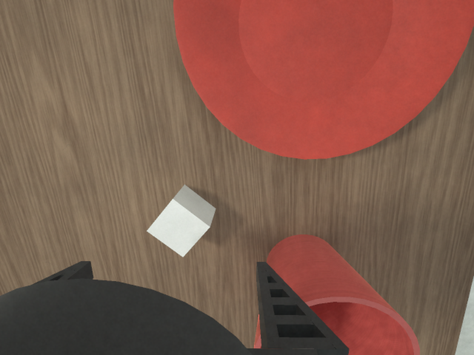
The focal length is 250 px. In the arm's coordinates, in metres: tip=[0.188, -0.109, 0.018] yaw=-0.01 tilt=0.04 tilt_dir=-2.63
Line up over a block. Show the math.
Block: pixel (183, 221)
Where the gripper would land: (196, 219)
Offset right in the image ≈ -0.010 m
Offset up in the image ≈ -0.001 m
Image right, in the arm's axes = (cos(yaw), sin(yaw)) = (cos(-0.01), sin(-0.01)) = (1.000, -0.010)
Image up, in the arm's axes = (-sin(yaw), cos(yaw)) = (0.010, 1.000)
Move = offset right × image right + offset up × image up = -0.010 × (1.000, -0.010) + (-0.001) × (0.010, 1.000) = (-0.010, -0.001) m
Target = tip + move = (0.188, -0.109) + (-0.010, -0.001) = (0.178, -0.110) m
Length of the move = √((-0.010)² + (-0.001)²) = 0.010 m
Lined up before moving (within 0.02 m)? 0.010 < 0.02, so yes
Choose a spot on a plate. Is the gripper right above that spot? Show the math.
Plate: pixel (319, 66)
Where the gripper would land: (196, 219)
Offset right in the image ≈ 0.080 m
Offset up in the image ≈ 0.099 m
Image right, in the arm's axes = (cos(yaw), sin(yaw)) = (cos(-0.01), sin(-0.01)) = (1.000, -0.010)
Image up, in the arm's axes = (-sin(yaw), cos(yaw)) = (0.010, 1.000)
Move = offset right × image right + offset up × image up = 0.080 × (1.000, -0.010) + 0.099 × (0.010, 1.000) = (0.081, 0.098) m
Target = tip + move = (0.188, -0.109) + (0.081, 0.098) = (0.269, -0.011) m
Length of the move = √(0.081² + 0.098²) = 0.127 m
Lined up (within 0.02 m)? 0.127 ≥ 0.02, so no
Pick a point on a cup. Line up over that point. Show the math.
Cup: pixel (340, 284)
Where the gripper would land: (196, 219)
Offset right in the image ≈ 0.082 m
Offset up in the image ≈ -0.015 m
Image right, in the arm's axes = (cos(yaw), sin(yaw)) = (cos(-0.01), sin(-0.01)) = (1.000, -0.010)
Image up, in the arm's axes = (-sin(yaw), cos(yaw)) = (0.010, 1.000)
Move = offset right × image right + offset up × image up = 0.082 × (1.000, -0.010) + (-0.015) × (0.010, 1.000) = (0.082, -0.016) m
Target = tip + move = (0.188, -0.109) + (0.082, -0.016) = (0.270, -0.125) m
Length of the move = √(0.082² + (-0.016)²) = 0.084 m
Lined up before moving (within 0.02 m)? 0.084 ≥ 0.02, so no
